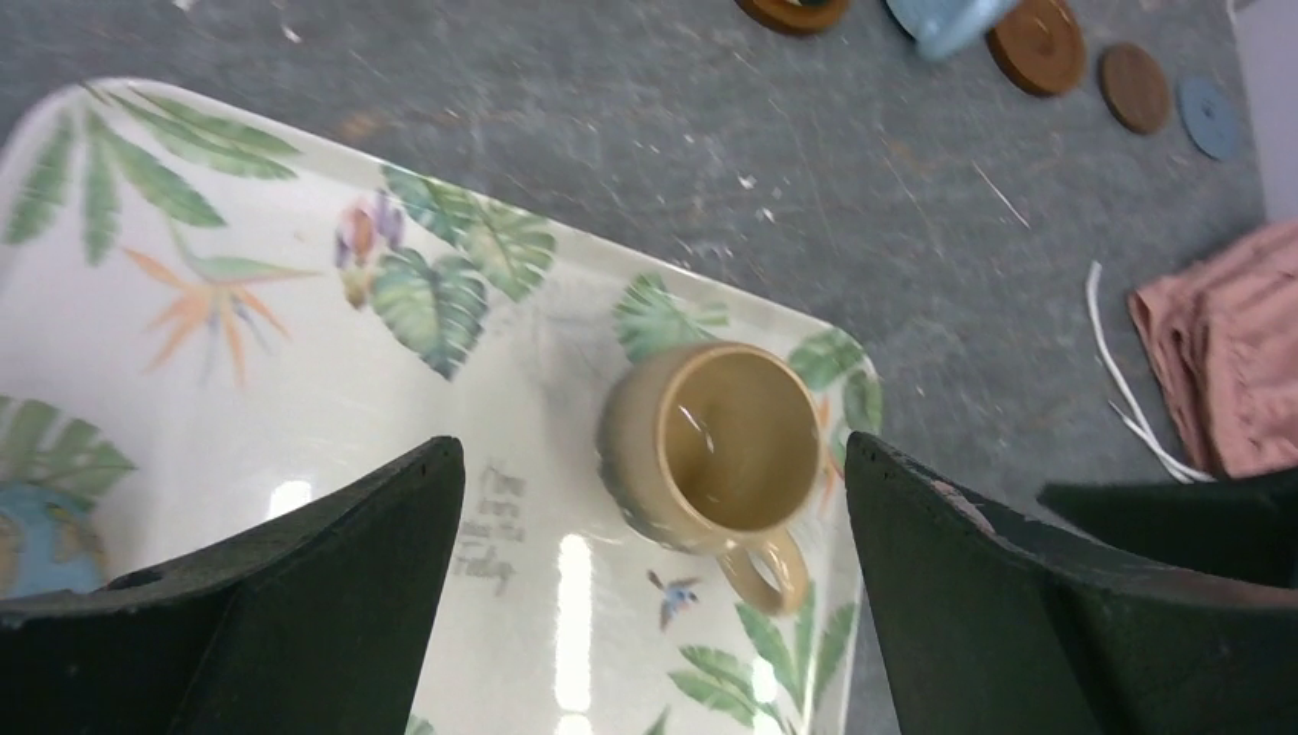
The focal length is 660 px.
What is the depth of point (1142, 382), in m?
0.541
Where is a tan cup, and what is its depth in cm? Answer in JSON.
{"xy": [709, 432], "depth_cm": 36.6}
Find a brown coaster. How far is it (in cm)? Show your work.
Location: (1133, 83)
Endpoints: (1115, 44), (1153, 132)
Apparent size = √((1153 − 1115)² + (132 − 44)²) = 96 px
True size ≈ 8.8 cm
Depth = focal length × true size ÷ apparent size = 660 × 8.8 ÷ 96 = 60.5 cm
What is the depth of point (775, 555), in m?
0.295
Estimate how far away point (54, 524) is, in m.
0.238
